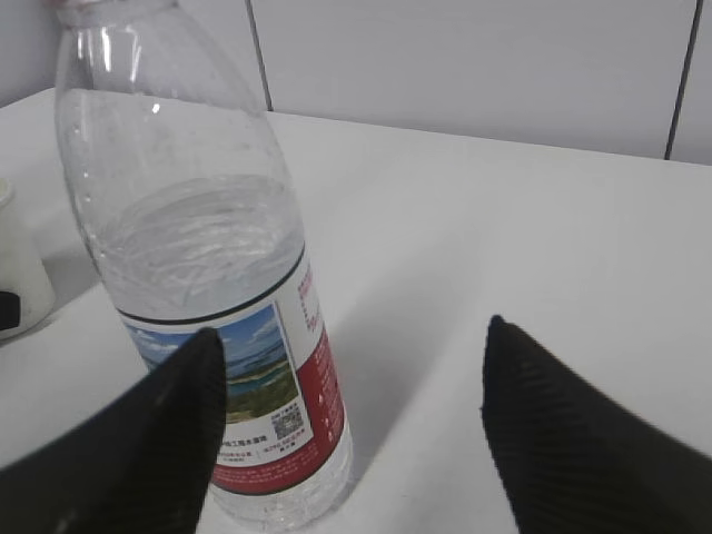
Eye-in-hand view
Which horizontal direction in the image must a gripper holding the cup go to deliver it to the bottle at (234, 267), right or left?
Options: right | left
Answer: right
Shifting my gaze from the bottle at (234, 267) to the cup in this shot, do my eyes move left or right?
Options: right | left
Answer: left
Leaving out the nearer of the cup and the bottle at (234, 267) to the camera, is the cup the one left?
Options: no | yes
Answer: yes
